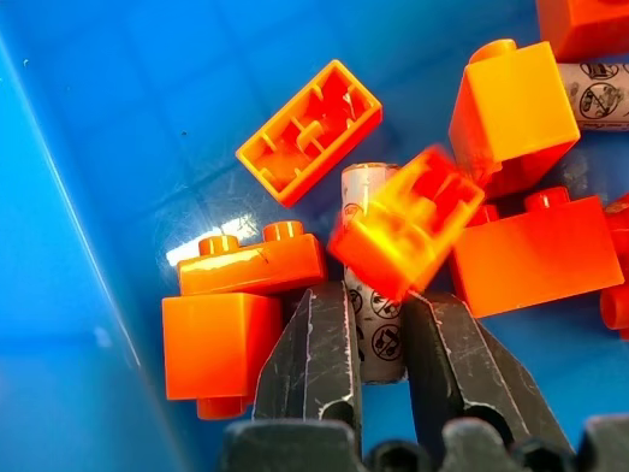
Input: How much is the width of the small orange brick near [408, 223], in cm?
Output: 1.6 cm
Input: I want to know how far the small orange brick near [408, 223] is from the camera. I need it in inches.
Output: 3.2 in
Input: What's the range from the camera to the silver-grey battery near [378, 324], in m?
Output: 0.107 m
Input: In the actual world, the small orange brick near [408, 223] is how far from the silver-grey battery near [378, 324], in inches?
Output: 1.3 in
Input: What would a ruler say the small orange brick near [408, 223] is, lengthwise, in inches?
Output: 1.1 in
